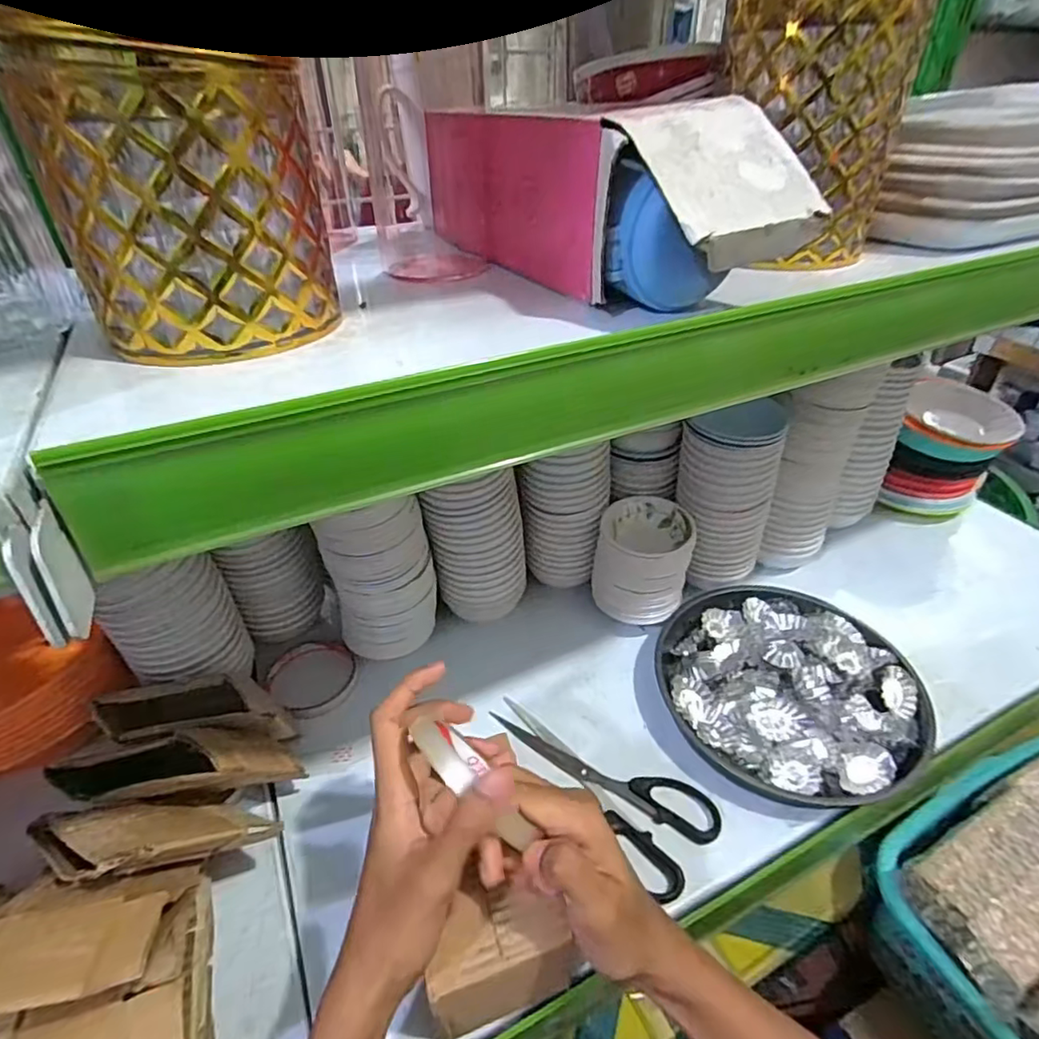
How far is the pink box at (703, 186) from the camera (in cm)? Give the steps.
Endpoints: (432, 217), (822, 197)
Physical span ≈ 20.8 cm
Span in the image = sqrt((822 - 432)^2 + (217 - 197)^2) = 391 px
Focal length ≈ 590 px
Distance from the camera = focal length * physical span / span in the image = 590 * 20.8 / 391 = 31.4 cm
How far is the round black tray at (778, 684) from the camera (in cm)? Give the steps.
Endpoints: (661, 694), (929, 694)
Physical span ≈ 23.2 cm
Span in the image = 929 - 661 = 268 px
Distance from the camera = focal length * physical span / span in the image = 590 * 23.2 / 268 = 51.1 cm
